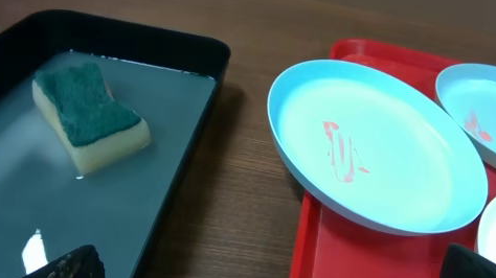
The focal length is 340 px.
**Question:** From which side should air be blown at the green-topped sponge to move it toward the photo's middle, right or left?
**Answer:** Left.

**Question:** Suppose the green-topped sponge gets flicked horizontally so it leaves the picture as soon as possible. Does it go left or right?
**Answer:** Left.

